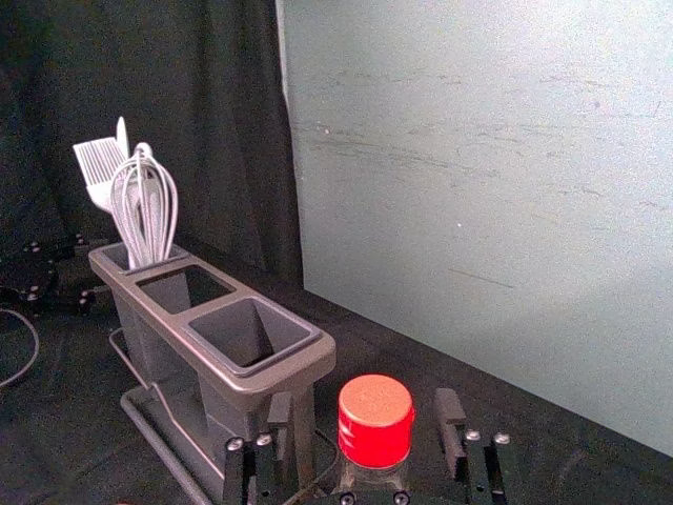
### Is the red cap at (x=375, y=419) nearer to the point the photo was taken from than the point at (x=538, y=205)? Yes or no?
yes

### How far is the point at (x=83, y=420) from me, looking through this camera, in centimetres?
38 cm

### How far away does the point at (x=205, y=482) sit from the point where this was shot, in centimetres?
31 cm

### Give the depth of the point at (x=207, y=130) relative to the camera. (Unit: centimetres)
91 cm

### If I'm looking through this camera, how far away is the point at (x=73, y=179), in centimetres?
79 cm

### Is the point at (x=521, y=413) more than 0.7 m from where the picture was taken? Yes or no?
no

